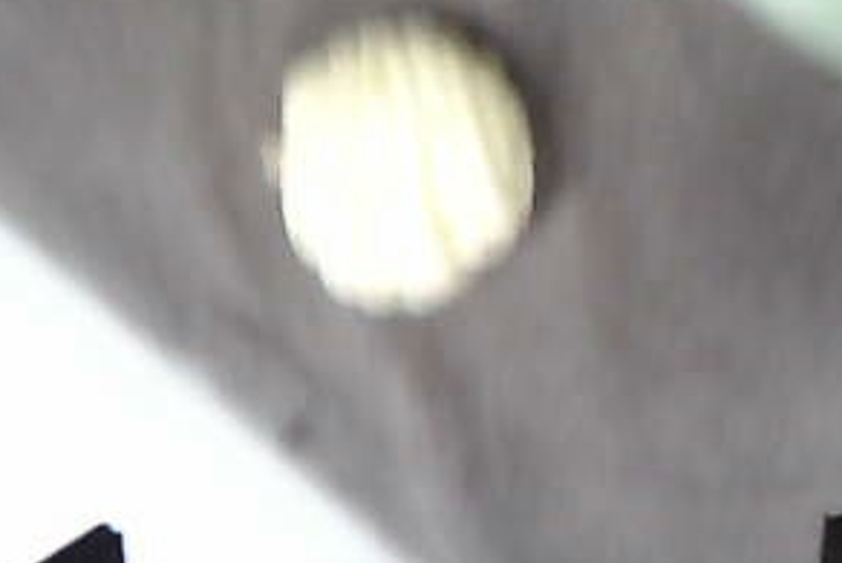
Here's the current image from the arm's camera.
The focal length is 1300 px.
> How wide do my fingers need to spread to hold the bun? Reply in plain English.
Best guess: 5.5 centimetres.
